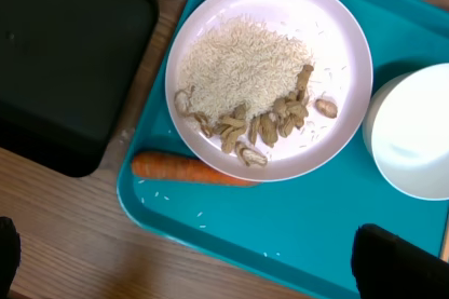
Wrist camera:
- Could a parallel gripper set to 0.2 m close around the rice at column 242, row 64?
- Yes
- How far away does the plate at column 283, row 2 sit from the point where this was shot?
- 31.3 cm
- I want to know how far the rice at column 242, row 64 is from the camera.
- 32.7 cm
